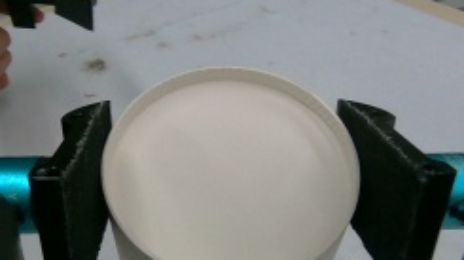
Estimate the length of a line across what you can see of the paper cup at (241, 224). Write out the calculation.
Physical size ~ 4.6 cm
Opposite edges: (114, 224), (345, 224)
Size in pixels = 345 - 114 = 231 px
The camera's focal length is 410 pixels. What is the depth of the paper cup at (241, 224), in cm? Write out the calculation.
Depth = focal length * physical size / size in pixels = 410 * 4.6 / 231 = 8.2 cm
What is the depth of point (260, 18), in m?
0.465
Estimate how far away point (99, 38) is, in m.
0.465
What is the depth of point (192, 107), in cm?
9.7
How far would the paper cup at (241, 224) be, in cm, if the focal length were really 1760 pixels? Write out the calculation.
Depth = focal length * physical size / size in pixels = 1760 * 4.6 / 231 = 35.0 cm
